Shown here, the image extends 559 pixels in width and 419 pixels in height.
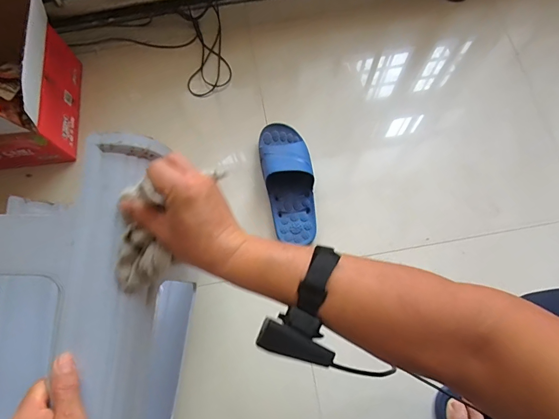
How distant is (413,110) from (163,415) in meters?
1.363

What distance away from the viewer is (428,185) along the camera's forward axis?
92.3 centimetres

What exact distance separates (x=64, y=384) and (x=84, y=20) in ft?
2.767

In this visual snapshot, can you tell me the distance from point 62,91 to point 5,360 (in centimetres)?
54.2

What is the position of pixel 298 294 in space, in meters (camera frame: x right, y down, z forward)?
(0.018, 0.079, 0.351)

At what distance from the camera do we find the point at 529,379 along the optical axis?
0.252 m

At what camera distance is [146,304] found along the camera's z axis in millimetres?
453

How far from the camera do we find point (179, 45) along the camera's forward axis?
95.6cm

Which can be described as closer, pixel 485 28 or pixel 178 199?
pixel 178 199

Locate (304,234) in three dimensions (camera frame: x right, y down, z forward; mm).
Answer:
(50, 50, 733)

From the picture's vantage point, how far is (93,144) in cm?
42.3

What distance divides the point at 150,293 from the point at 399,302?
0.966 ft

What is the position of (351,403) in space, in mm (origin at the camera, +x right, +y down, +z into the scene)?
(129, 349, 678)

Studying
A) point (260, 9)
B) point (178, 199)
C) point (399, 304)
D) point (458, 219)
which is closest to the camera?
point (399, 304)

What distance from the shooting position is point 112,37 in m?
0.934

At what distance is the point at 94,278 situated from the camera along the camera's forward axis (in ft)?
1.361

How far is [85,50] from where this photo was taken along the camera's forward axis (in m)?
0.923

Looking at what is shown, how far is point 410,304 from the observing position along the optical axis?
0.314 m

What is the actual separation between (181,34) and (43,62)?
1.084 ft

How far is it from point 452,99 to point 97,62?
112.6 cm

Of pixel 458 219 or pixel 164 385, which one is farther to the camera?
pixel 458 219

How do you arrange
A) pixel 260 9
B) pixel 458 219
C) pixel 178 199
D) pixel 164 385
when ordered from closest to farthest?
pixel 178 199
pixel 164 385
pixel 458 219
pixel 260 9

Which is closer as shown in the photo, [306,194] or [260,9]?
[306,194]
